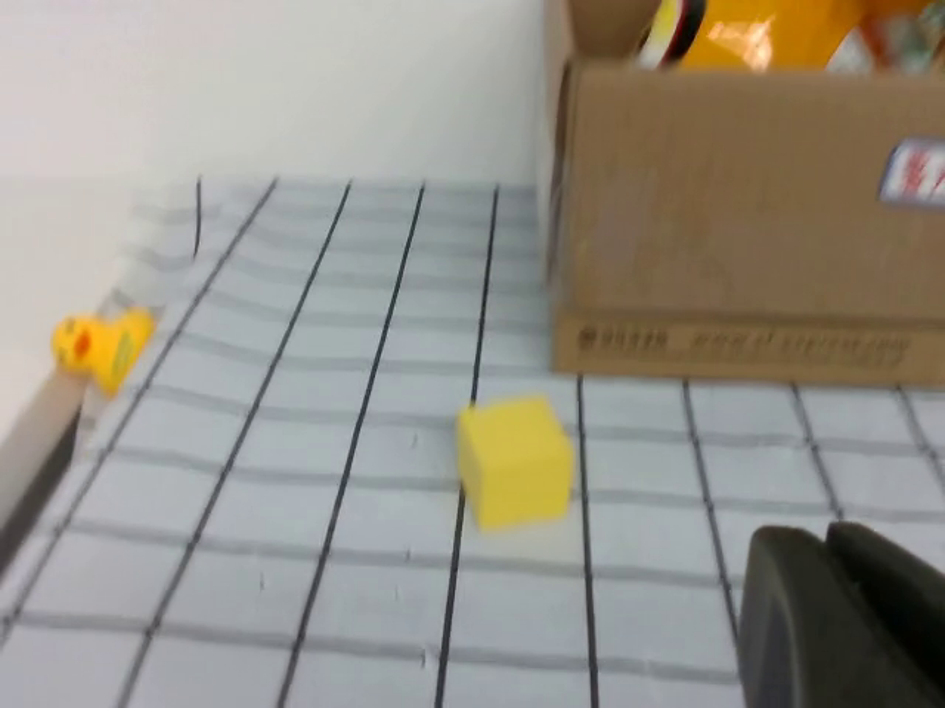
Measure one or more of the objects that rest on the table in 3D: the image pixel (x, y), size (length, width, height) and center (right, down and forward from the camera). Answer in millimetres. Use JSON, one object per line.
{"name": "yellow cube", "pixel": [516, 465], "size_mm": [38, 34, 36], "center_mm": [15, 45, 348]}

